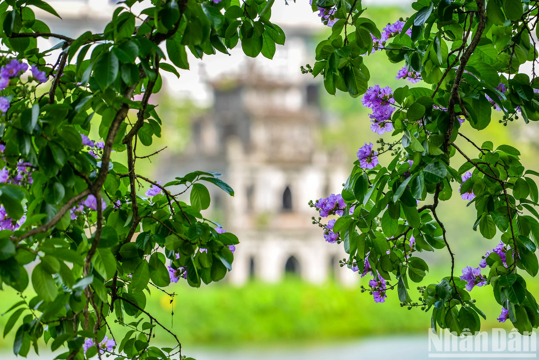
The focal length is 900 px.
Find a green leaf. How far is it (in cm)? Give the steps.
Pixel: (106, 69)
Edge pixels: (101, 89), (110, 52)
Size in the image = √((110 − 101)² + (89 − 52)²) = 38 px
Physical size ≈ 6.0 cm
Distance from the camera = focal length × physical size ÷ size in the image = 900 × 6.0 ÷ 38 = 142.1 cm
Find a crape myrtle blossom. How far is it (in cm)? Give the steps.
Pixel: (379, 108)
Edge pixels: (376, 85), (383, 133)
Size in the image = √((383 − 376)² + (133 − 85)²) = 49 px
Physical size ≈ 9.2 cm
Distance from the camera = focal length × physical size ÷ size in the image = 900 × 9.2 ÷ 49 = 169.0 cm
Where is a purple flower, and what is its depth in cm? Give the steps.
Pixel: (377, 97)
Edge pixels: (361, 100), (392, 93)
Size in the image = √((392 − 361)² + (100 − 93)²) = 32 px
Physical size ≈ 6.0 cm
Distance from the camera = focal length × physical size ÷ size in the image = 900 × 6.0 ÷ 32 = 168.8 cm
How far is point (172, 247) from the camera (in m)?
1.642
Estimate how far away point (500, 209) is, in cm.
170.5
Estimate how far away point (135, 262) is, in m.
1.632
